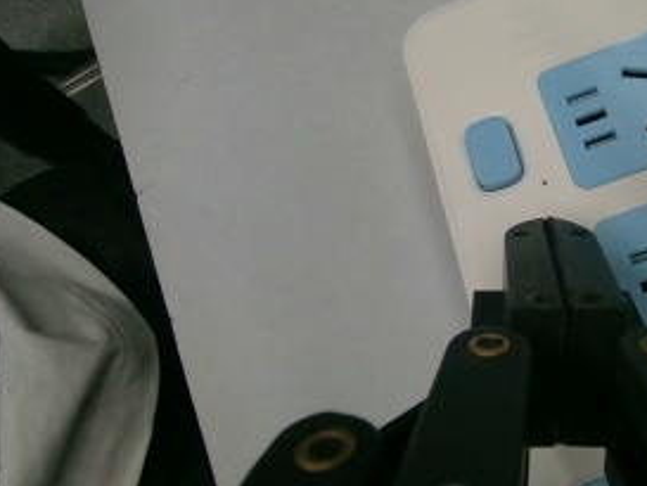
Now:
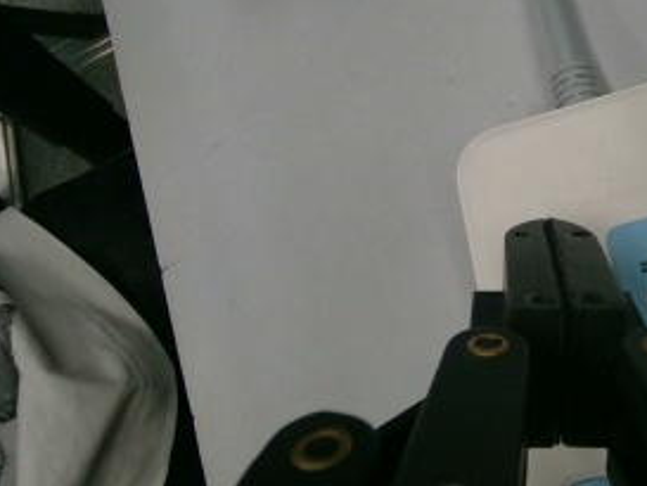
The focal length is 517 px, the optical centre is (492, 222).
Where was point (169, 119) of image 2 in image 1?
[141, 63]
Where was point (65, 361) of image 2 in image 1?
[44, 325]
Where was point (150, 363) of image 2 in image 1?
[131, 329]
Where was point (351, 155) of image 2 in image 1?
[314, 73]
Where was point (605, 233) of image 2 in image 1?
[536, 77]
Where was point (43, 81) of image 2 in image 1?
[16, 86]
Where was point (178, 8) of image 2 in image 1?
out of view
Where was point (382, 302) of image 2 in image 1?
[347, 194]
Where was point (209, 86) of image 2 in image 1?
[178, 30]
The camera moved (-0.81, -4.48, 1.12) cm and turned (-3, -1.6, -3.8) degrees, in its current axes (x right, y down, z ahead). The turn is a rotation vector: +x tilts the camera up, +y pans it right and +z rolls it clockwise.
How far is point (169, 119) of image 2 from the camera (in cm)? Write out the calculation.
In image 1: (141, 63)
Lens distortion: small
Without the rotation = (141, 63) rotated by (3, 1.6, 3.8) degrees = (168, 13)
Parallax in y = 13 - 119 = -106 px
Pixels from centre = 13 - 222 = -209 px
Depth = (focal length · move down - pixels from centre · move ahead) / parallax = (517 · (-4.48) - (-209) · 1.12) / (-106) = (-2316.16 - (-234.08)) / (-106) = -2082.08 / (-106) = 19.6 cm
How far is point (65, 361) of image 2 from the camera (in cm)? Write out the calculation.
In image 1: (44, 325)
Lens distortion: small
Without the rotation = (44, 325) rotated by (3, 1.6, 3.8) degrees = (67, 267)
Parallax in y = 267 - 361 = -94 px
Pixels from centre = 267 - 222 = 45 px
Depth = (focal length · move down - pixels from centre · move ahead) / parallax = (517 · (-4.48) - 45 · 1.12) / (-94) = (-2316.16 - 50.4) / (-94) = -2366.56 / (-94) = 25.2 cm
